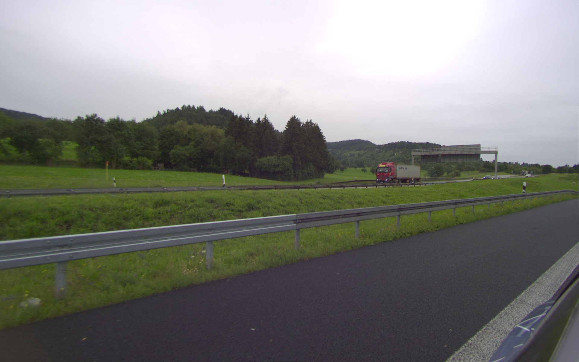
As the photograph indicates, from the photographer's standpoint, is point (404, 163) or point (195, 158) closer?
point (404, 163)

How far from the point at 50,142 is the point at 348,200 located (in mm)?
56359

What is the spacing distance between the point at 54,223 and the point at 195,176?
164 feet

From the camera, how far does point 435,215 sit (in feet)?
38.6

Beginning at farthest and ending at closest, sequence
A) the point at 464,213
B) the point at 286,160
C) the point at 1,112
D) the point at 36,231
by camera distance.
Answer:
1. the point at 286,160
2. the point at 1,112
3. the point at 464,213
4. the point at 36,231

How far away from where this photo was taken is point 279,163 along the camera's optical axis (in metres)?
73.7

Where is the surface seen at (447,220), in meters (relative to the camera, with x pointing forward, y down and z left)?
(10.09, 1.39, -5.46)

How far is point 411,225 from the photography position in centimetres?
894

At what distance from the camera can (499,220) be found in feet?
36.4

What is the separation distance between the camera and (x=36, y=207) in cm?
691

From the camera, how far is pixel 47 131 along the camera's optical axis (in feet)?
157

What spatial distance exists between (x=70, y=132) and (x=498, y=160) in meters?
88.0

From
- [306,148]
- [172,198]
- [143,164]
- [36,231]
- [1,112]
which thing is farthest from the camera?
[306,148]

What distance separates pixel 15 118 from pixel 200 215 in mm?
56066

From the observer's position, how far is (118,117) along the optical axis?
215ft

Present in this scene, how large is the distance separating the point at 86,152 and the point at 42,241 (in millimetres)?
56556

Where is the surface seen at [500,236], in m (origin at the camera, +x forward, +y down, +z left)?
(7.80, 1.48, -5.59)

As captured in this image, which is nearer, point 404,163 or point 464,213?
point 464,213

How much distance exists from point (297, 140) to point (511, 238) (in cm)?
7045

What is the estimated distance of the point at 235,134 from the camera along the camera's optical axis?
79.4 m

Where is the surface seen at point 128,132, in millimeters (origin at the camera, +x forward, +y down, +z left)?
(66957, -9738, 35260)

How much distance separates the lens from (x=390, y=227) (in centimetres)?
804

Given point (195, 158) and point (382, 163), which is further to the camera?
point (195, 158)
